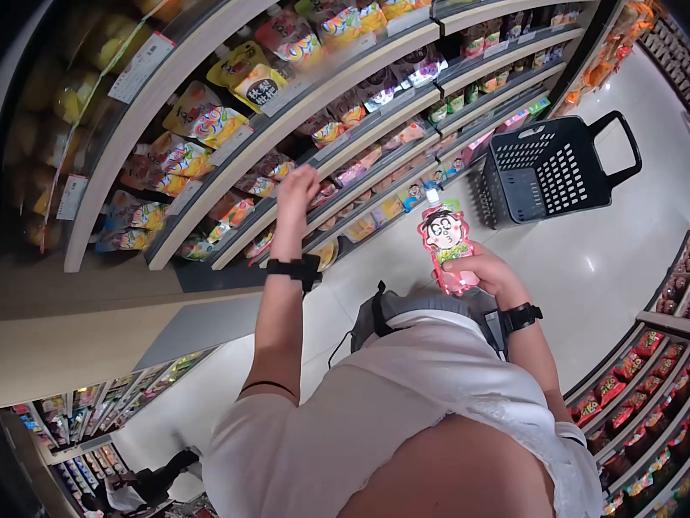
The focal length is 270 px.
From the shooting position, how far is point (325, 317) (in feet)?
5.013

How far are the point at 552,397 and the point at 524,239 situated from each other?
3.783ft

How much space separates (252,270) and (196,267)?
0.261 metres

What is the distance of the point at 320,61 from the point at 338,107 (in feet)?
0.530

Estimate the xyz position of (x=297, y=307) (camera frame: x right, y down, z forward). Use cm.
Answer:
(-8.0, 8.1, 43.5)

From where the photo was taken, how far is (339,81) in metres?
0.368

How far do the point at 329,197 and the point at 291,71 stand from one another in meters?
0.489

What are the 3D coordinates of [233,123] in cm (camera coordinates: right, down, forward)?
(-18.7, -22.6, 37.2)

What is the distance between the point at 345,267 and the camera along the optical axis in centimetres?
141.3

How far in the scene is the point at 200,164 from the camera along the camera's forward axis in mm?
397

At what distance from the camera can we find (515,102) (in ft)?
2.807

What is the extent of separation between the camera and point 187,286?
705mm

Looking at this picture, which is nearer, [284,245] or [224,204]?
[284,245]

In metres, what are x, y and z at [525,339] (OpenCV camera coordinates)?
(0.285, 0.125, 0.335)

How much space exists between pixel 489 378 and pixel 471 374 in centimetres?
2.0

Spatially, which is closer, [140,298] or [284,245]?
[284,245]

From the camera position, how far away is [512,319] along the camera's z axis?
13.95 inches

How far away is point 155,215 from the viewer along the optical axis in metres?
0.430

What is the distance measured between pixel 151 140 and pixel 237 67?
16.7 cm

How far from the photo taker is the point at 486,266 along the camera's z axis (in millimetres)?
371
